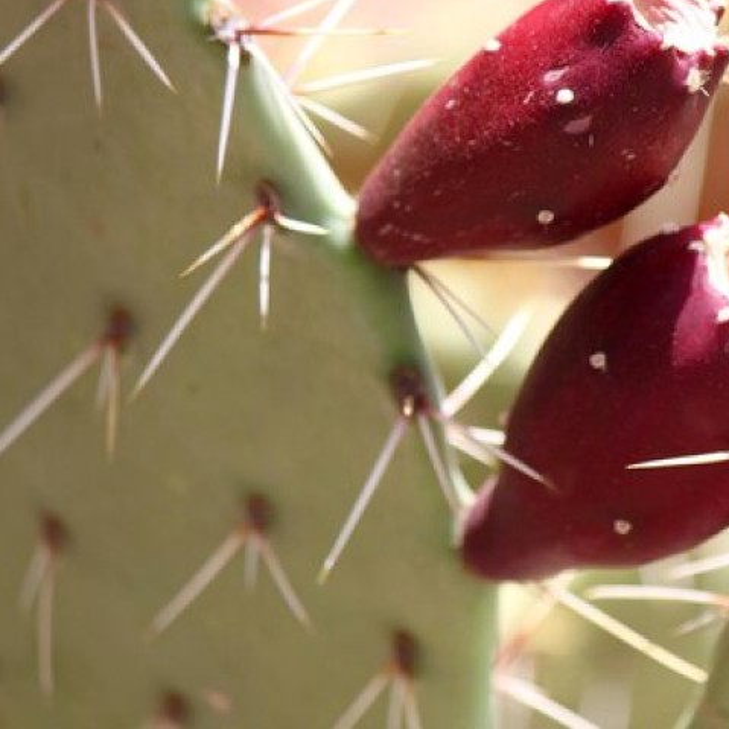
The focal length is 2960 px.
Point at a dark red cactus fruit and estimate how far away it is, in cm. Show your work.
Position in the image: (553, 120)
Edge pixels: (367, 251), (720, 2)
Apparent size = sqrt((720 - 367)**2 + (251 - 2)**2) = 432 px
Physical size ~ 5.7 cm
Depth = focal length * physical size / apparent size = 2960 * 5.7 / 432 = 39.1 cm
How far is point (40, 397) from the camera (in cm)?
46.7
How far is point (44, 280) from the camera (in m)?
0.457
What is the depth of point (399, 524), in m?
0.437
